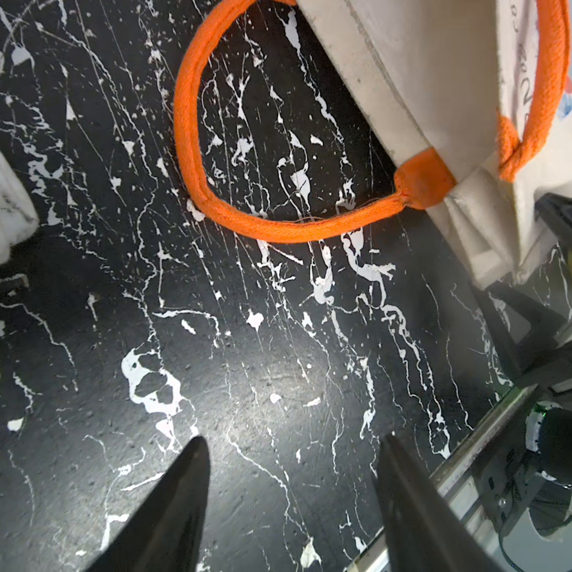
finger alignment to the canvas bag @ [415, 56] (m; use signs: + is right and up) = [0.08, 0.10]
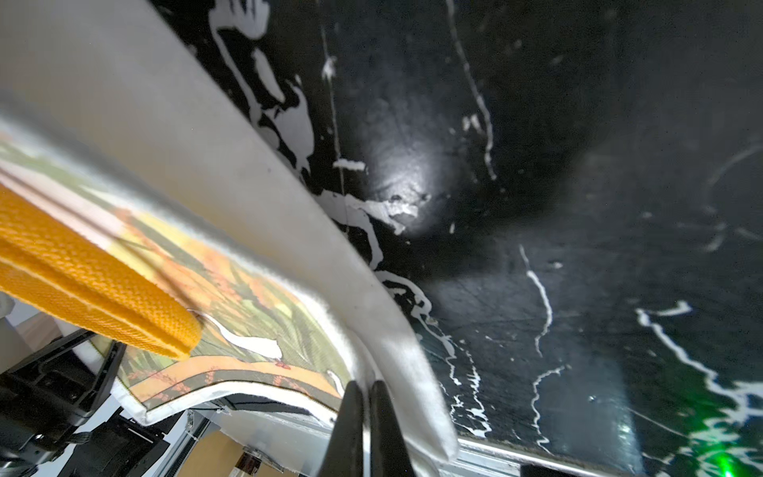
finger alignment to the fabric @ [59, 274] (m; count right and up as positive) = [-0.13, 0.03]
